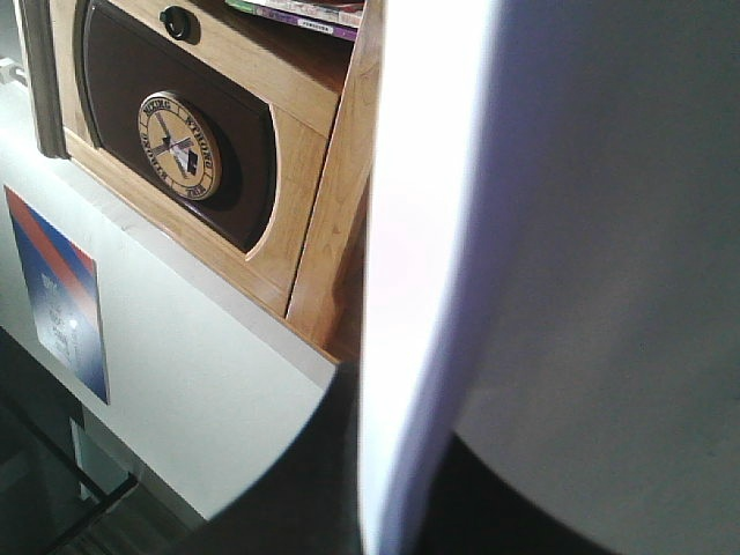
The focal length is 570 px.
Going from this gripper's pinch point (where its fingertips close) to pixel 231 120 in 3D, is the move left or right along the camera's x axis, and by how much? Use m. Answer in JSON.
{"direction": "left", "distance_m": 0.182}

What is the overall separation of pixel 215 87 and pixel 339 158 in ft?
0.668

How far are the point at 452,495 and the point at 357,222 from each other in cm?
65.2

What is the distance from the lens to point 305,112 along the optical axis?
67.5 cm

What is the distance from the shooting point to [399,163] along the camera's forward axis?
0.092 metres

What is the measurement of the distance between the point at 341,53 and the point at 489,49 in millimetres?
604

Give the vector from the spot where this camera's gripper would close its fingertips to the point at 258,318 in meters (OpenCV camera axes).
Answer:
(-0.187, 0.079, 0.848)

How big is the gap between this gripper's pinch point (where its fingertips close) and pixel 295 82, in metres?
0.595

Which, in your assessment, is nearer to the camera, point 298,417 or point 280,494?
point 280,494

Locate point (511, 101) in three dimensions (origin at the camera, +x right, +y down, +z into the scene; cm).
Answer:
(5.3, -5.7, 21.2)

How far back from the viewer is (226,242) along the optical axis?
908mm

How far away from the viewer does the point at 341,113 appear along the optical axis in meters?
0.642

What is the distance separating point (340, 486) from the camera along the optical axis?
72 millimetres

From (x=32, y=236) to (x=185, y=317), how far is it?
0.511m

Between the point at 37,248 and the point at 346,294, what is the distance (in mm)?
937

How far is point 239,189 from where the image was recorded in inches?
32.32

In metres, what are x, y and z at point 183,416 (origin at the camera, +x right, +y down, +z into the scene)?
(-0.440, 0.387, 1.356)

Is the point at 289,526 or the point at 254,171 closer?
the point at 289,526

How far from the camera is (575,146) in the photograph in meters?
0.383

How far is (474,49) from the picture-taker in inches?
2.90

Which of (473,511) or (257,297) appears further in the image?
(257,297)

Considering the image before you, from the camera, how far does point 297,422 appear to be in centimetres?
105.8

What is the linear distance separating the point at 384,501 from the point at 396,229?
47 mm

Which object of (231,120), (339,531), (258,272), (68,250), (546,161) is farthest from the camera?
(68,250)

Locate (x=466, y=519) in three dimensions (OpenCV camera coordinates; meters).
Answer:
(0.011, 0.030, 0.064)

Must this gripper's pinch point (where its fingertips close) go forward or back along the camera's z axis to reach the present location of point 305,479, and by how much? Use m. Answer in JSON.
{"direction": "back", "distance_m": 0.047}

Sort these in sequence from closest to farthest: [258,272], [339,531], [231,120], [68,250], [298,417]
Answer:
[339,531], [231,120], [258,272], [298,417], [68,250]
